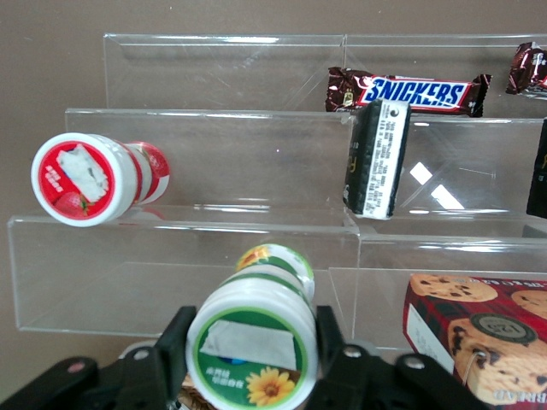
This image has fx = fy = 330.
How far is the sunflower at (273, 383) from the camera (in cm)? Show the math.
Real size ≈ 1.6 cm
Edge pixels: (249, 393), (288, 378)
Apparent size = √((288 − 249)² + (393 − 378)²) = 42 px
Depth = focal length × real size / apparent size = 330 × 1.6 / 42 = 12.6 cm
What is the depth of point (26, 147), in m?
0.360
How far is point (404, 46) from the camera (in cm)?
32.9
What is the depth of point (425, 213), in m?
0.335
